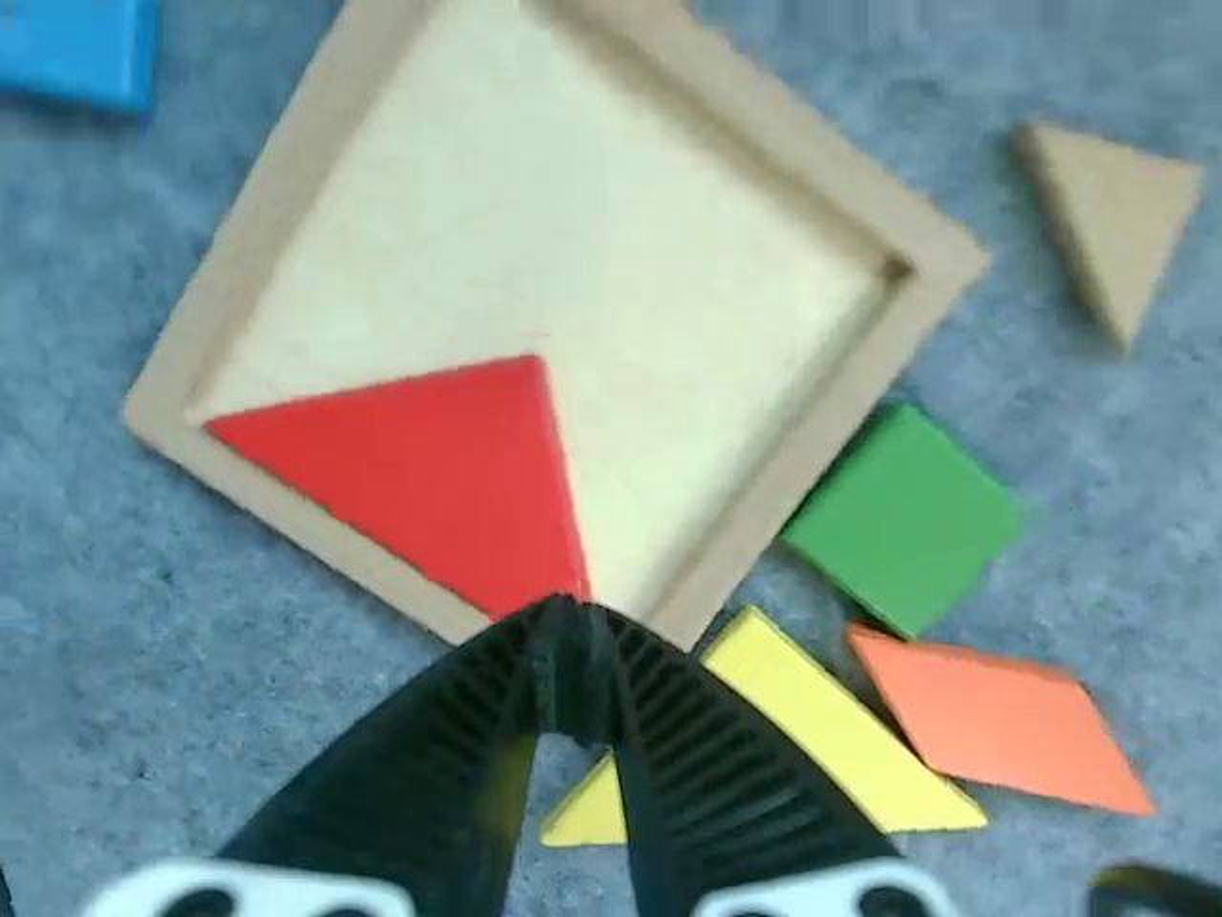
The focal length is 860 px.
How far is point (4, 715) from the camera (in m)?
0.190
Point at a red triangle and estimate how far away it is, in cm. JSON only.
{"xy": [442, 469], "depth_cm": 16.7}
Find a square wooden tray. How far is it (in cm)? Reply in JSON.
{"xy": [575, 230], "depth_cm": 16.4}
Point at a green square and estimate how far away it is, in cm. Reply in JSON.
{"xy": [902, 518], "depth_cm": 16.6}
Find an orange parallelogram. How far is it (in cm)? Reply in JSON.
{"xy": [993, 717], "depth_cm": 17.2}
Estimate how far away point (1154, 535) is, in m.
0.174
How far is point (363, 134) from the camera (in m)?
0.162
